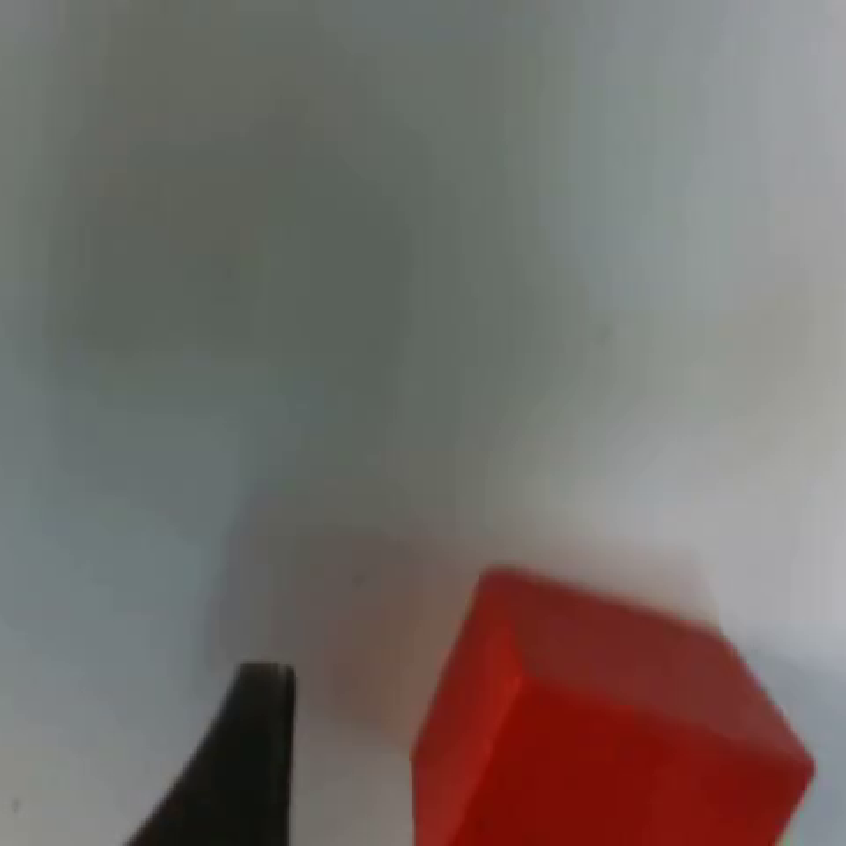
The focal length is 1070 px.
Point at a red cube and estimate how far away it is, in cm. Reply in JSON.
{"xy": [605, 721], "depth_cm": 16.6}
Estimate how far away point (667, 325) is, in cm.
20.2
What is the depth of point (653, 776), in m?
0.167
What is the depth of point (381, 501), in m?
0.216
